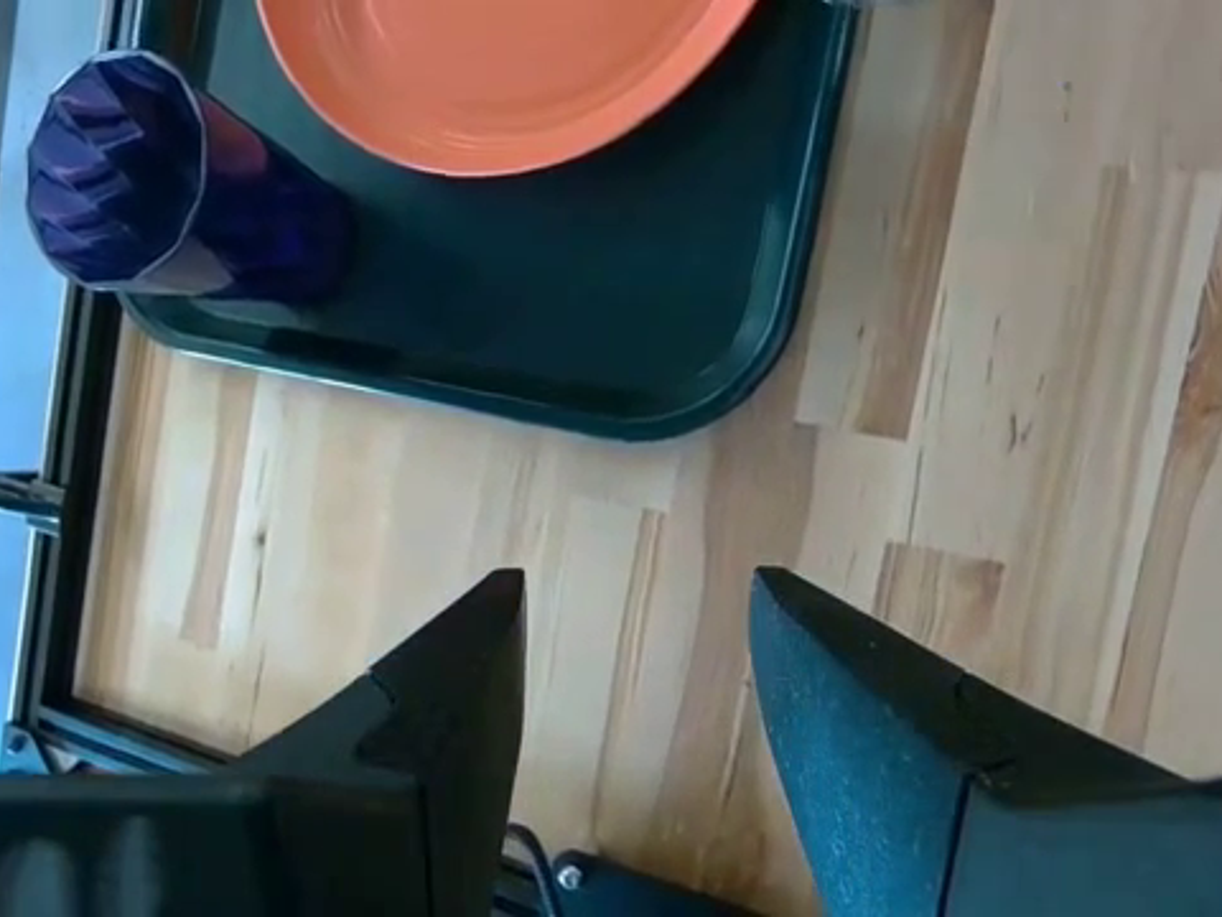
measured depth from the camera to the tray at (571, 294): 37 centimetres.
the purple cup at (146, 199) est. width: 7 centimetres.
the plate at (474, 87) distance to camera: 38 centimetres.
